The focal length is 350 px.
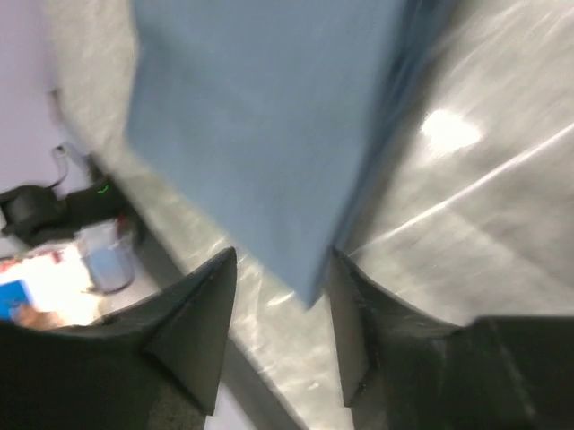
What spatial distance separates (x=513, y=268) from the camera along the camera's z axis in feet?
0.517

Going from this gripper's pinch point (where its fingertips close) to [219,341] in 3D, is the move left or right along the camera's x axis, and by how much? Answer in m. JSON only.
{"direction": "left", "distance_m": 0.020}

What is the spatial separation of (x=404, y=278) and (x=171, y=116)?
0.222 metres

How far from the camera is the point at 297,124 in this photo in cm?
19.5

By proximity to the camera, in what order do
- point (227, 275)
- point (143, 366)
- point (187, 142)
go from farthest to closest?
point (187, 142)
point (227, 275)
point (143, 366)

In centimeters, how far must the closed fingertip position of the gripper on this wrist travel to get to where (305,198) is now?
6.6

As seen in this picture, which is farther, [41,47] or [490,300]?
[41,47]

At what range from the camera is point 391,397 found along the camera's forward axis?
0.198 feet

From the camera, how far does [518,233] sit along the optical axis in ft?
0.495

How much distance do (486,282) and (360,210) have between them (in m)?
0.077

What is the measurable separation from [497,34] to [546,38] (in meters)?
0.017

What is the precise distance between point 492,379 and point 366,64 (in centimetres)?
14.8

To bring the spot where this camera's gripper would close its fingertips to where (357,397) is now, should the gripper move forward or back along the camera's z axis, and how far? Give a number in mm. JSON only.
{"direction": "back", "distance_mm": 67}

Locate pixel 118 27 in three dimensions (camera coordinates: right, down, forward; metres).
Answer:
(-0.191, -0.203, 0.380)

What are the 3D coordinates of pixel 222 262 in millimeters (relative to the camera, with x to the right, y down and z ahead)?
(-25, 17, 126)

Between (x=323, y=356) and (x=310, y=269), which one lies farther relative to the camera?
(x=323, y=356)

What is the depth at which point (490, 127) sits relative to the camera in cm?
14.6

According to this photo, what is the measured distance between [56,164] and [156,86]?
0.656 metres

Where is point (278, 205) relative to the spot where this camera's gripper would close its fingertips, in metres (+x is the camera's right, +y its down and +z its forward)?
(-0.005, -0.023, 0.079)

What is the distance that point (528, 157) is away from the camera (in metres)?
0.139

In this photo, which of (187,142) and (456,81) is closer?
(456,81)

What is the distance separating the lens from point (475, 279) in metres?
0.172

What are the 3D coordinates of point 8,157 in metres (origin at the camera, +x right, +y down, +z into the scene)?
(-0.591, -0.116, 0.720)

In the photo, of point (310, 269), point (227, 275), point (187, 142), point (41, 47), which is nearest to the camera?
point (227, 275)

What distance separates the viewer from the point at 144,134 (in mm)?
334

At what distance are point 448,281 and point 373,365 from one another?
136mm

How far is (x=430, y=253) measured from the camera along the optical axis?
18.7cm
